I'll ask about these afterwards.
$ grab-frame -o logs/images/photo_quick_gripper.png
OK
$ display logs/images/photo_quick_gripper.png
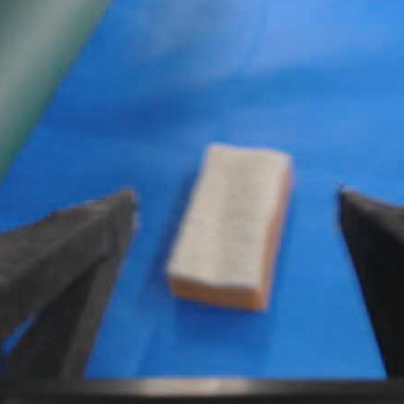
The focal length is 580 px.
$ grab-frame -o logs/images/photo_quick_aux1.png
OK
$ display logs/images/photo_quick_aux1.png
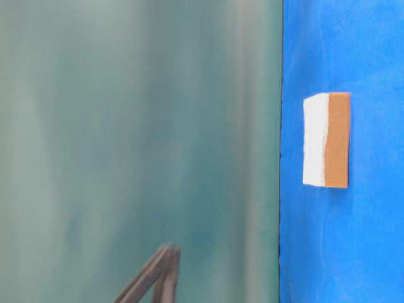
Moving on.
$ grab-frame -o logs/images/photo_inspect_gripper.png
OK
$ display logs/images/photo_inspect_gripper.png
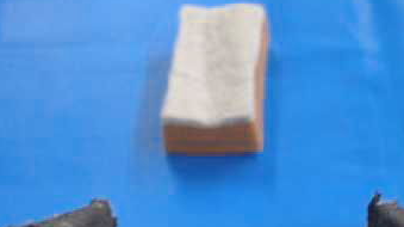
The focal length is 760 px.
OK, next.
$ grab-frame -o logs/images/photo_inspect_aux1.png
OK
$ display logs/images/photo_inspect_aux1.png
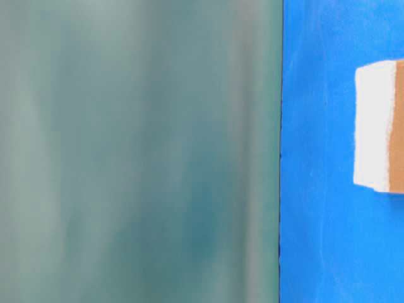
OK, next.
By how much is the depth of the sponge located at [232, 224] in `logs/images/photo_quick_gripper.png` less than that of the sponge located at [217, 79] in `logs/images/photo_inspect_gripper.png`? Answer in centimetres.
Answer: 12.1
